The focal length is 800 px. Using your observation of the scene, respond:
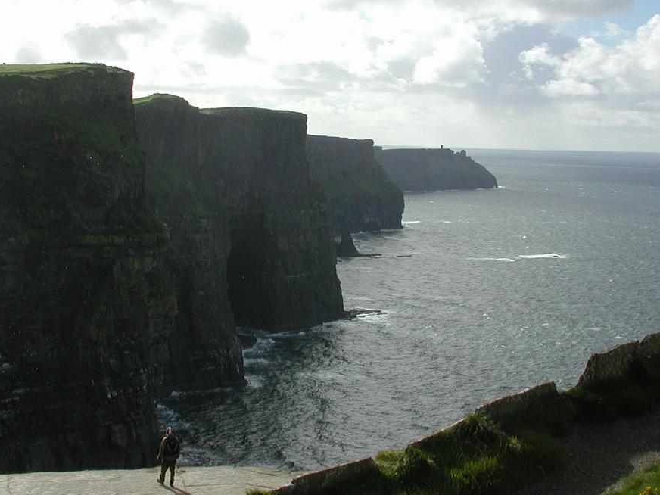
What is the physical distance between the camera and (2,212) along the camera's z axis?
39869 millimetres

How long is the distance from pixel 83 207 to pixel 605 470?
32.7 m

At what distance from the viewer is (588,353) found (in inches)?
2588

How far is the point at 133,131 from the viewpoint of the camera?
4805 centimetres

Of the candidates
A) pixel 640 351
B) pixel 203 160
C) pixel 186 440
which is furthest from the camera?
pixel 203 160

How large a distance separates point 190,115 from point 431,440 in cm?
5744

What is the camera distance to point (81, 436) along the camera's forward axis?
4039 centimetres

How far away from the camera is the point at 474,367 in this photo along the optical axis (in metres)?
63.7

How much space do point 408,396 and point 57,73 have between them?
31.4 meters

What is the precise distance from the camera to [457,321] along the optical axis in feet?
263

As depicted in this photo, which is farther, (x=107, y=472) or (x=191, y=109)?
(x=191, y=109)

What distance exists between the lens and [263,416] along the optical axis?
176 feet

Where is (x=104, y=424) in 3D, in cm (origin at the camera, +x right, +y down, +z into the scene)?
(-1146, 894, 4107)

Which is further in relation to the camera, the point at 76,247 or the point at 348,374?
the point at 348,374

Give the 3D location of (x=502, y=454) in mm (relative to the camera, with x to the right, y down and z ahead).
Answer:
(3556, 4253, 16768)

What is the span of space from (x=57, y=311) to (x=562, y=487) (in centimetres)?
3090

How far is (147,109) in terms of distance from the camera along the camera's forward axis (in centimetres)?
6655

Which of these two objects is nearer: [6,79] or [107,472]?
[107,472]

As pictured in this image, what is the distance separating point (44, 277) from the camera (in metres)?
40.7

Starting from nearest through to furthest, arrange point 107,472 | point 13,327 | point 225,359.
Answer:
point 107,472 → point 13,327 → point 225,359

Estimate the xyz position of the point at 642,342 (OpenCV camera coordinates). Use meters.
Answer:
(8.20, 2.49, 21.32)

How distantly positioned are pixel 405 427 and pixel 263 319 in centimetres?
3139

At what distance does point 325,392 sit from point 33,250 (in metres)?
25.4
